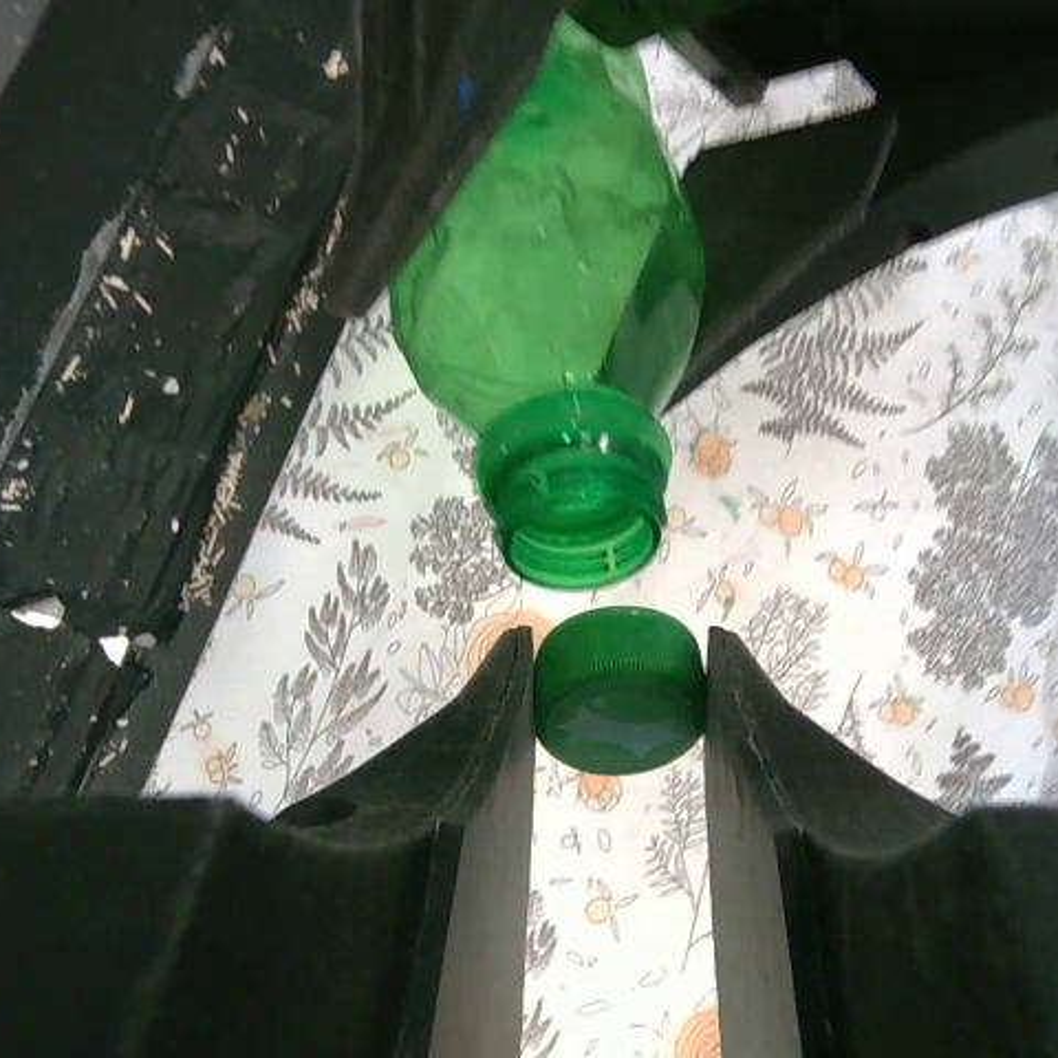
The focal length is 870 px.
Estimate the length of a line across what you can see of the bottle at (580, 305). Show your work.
True size: about 5.4 cm
Edge pixels: (400, 274), (695, 326)
Apparent size = sqrt((695 - 400)^2 + (326 - 274)^2) = 300 px
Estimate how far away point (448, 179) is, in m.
0.140
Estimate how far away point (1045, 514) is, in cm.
39.8
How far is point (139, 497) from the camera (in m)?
0.313
